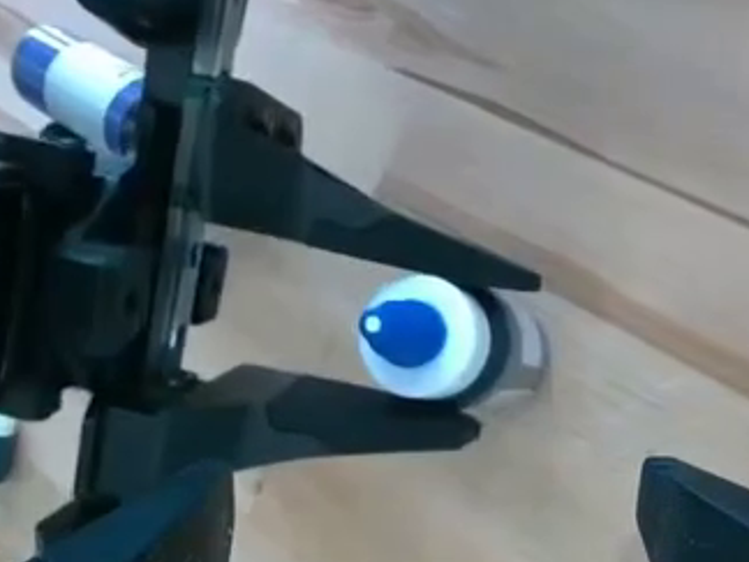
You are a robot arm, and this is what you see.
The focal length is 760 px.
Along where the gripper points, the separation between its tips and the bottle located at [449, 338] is 6.4 centimeters.
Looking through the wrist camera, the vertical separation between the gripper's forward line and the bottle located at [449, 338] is 0.4 centimeters up.
